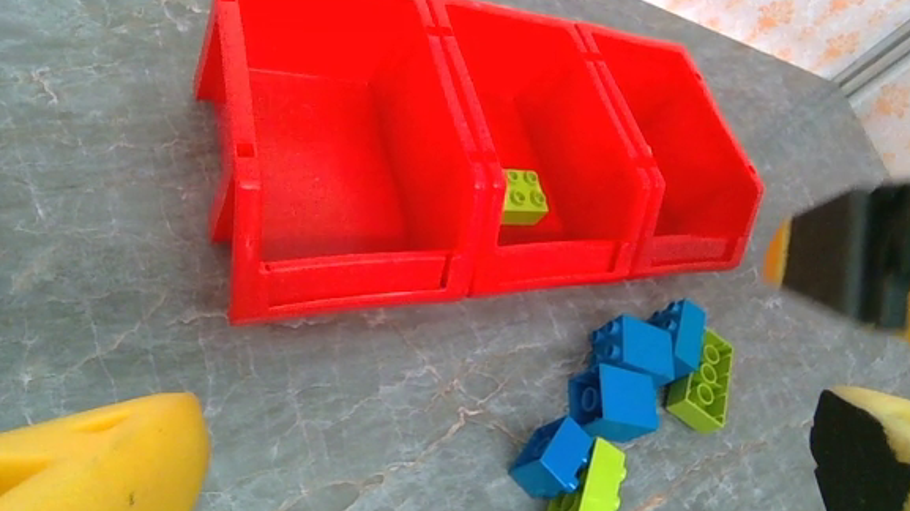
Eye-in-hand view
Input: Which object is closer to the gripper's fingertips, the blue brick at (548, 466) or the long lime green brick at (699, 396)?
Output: the blue brick
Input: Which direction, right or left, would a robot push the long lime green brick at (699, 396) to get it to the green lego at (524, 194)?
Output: left
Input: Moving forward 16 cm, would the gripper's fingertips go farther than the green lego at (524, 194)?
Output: no
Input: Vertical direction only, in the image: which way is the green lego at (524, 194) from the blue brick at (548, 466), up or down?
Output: up
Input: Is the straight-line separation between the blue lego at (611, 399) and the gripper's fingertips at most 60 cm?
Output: yes
